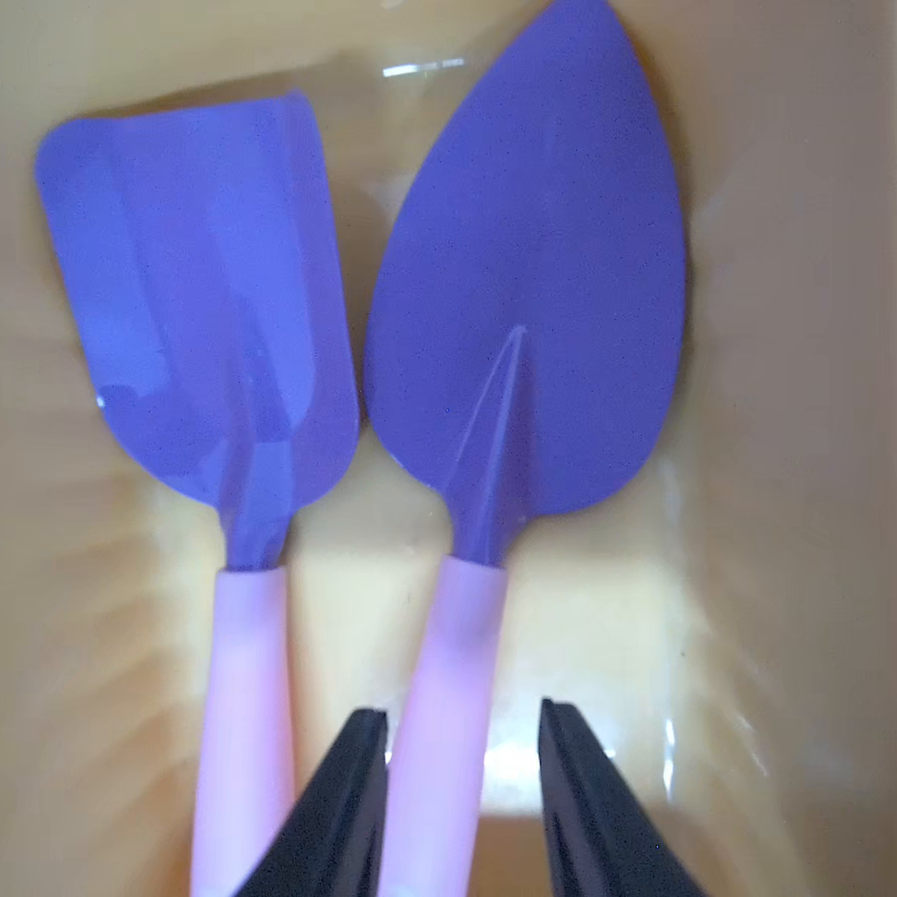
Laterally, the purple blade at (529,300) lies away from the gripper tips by 1.5 cm to the right.
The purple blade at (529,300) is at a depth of 11.5 cm.
